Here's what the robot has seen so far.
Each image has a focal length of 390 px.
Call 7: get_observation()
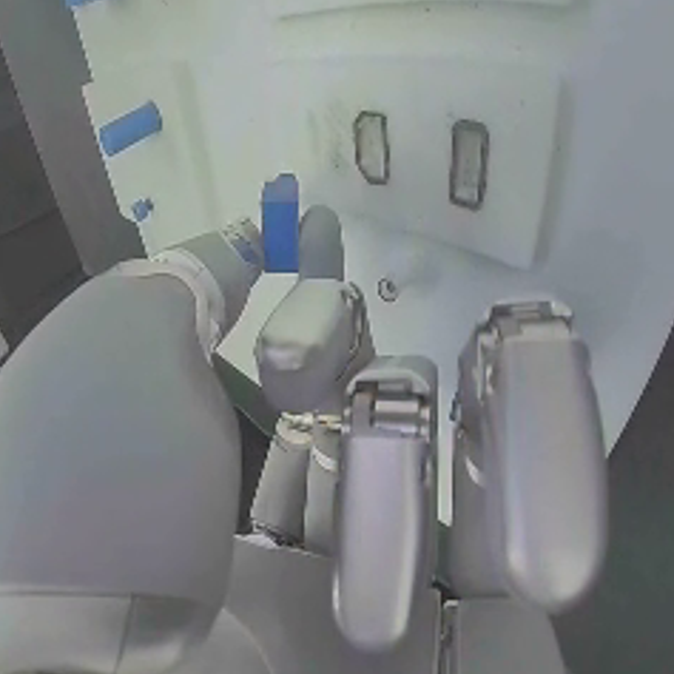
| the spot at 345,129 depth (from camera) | 142 mm |
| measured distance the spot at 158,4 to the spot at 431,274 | 186 mm |
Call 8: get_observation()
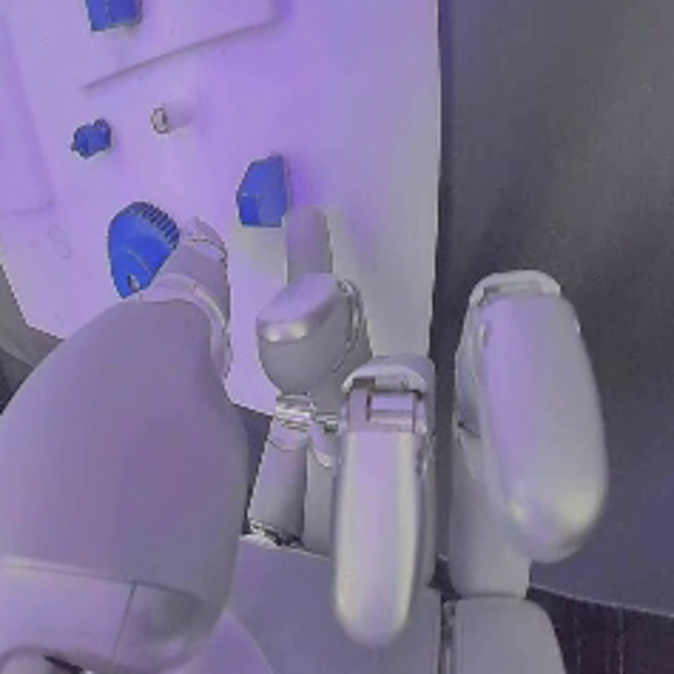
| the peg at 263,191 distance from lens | 129 mm |
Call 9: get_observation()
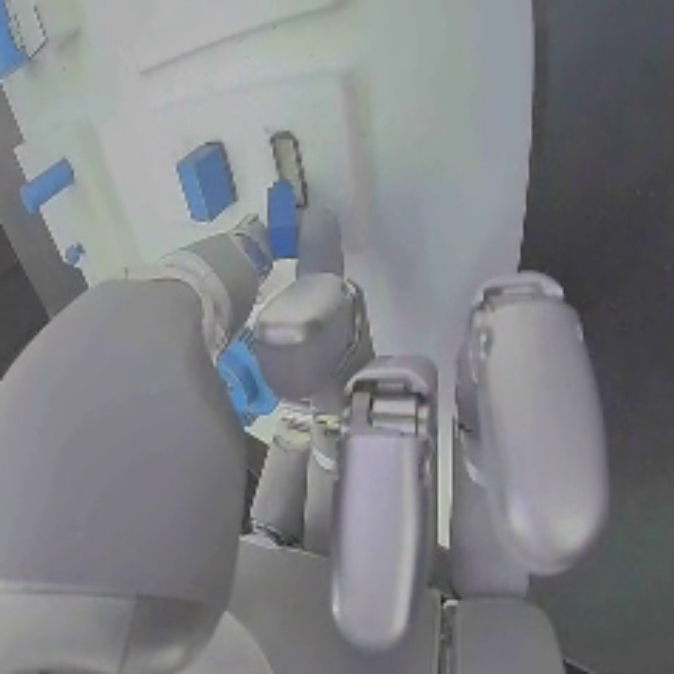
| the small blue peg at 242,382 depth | 214 mm |
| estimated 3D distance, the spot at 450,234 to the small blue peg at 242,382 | 137 mm |
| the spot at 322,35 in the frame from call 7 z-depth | 130 mm |
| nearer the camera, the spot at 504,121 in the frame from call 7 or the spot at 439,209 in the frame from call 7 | the spot at 504,121 in the frame from call 7 |
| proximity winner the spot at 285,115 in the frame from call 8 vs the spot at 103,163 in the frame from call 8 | the spot at 285,115 in the frame from call 8 |
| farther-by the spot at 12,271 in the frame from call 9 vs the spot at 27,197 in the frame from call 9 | 718 mm |
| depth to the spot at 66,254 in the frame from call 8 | 228 mm |
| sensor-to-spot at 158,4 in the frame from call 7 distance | 167 mm |
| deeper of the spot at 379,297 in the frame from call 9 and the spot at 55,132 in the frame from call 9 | the spot at 55,132 in the frame from call 9 |
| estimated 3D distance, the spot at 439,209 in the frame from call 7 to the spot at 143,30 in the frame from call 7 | 194 mm |
